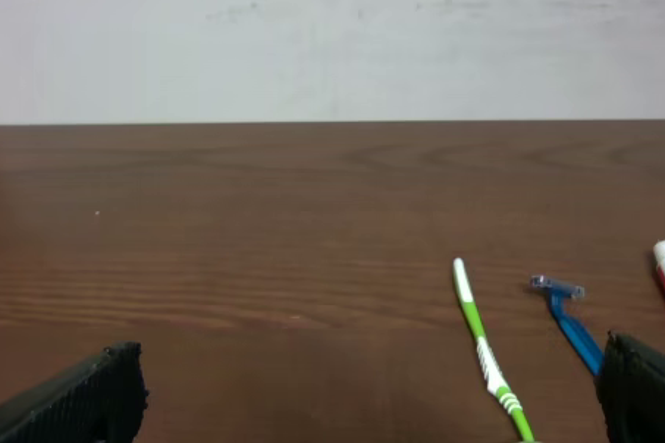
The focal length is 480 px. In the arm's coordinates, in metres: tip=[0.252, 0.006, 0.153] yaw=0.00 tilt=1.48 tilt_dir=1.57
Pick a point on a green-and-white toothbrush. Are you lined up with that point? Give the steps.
Green-and-white toothbrush: at (493, 374)
Where the gripper would land if it went straight down: below the image
Gap right in the image ≈ 0.078 m
Gap up in the image ≈ 0.119 m
Image right, in the arm's axes = (cos(yaw), sin(yaw)) = (cos(0.00), sin(0.00)) = (1.000, 0.000)
Image up, in the arm's axes = (-sin(yaw), cos(yaw)) = (0.000, 1.000)
Move = gap right × image right + gap up × image up = 0.078 × (1.000, 0.000) + 0.119 × (0.000, 1.000) = (0.078, 0.119) m
Target = tip + move = (0.252, 0.006) + (0.078, 0.119) = (0.330, 0.125) m
Distance to move = √(0.078² + 0.119²) = 0.142 m
Lined up (within 0.02 m)? 0.142 ≥ 0.02, so no
